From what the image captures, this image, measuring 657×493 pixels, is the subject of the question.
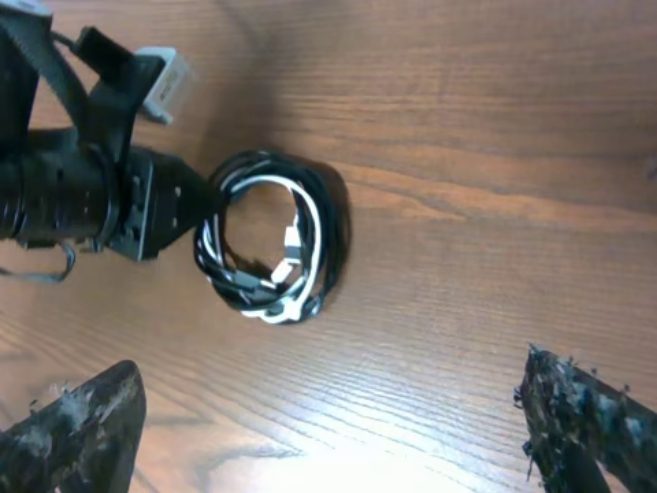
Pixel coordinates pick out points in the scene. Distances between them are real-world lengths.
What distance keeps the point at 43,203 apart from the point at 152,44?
0.28 m

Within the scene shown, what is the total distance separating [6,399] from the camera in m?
0.44

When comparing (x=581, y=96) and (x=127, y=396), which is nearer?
(x=127, y=396)

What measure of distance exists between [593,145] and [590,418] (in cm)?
25.1

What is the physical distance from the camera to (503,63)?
0.999 feet

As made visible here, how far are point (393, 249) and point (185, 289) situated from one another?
18.3 centimetres

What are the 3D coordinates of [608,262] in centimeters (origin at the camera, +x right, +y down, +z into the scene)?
(16.4, 0.9, 26.2)

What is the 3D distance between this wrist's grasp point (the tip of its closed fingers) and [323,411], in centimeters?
23.3

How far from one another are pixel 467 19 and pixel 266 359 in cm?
29.0

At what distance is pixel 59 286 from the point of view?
43.8 cm

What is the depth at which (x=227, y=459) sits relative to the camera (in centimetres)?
33.6

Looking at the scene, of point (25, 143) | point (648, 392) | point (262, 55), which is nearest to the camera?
point (25, 143)

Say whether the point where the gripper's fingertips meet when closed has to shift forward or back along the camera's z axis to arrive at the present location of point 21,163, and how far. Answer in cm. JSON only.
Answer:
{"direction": "forward", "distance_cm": 12.3}

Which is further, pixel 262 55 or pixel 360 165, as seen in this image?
pixel 262 55

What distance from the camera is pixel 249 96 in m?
0.39

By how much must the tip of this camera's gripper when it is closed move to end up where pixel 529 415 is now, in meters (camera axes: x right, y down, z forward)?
(0.045, 0.002, 0.001)

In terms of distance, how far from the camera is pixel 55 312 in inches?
17.11

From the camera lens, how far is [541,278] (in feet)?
0.90

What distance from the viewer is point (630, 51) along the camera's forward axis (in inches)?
10.83

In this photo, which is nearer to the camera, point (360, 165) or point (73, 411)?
point (73, 411)

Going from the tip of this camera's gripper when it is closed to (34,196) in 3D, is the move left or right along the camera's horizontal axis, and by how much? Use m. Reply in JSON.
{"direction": "left", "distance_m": 0.148}

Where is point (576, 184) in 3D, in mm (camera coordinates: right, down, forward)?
(153, -38, 275)

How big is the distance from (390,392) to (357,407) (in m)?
0.03

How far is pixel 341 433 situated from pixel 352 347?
59 mm

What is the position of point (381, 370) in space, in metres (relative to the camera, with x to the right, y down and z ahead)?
(0.036, 0.084, 0.302)

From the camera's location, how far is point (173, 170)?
0.883 feet

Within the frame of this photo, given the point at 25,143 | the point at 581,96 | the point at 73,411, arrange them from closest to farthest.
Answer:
the point at 73,411 → the point at 25,143 → the point at 581,96
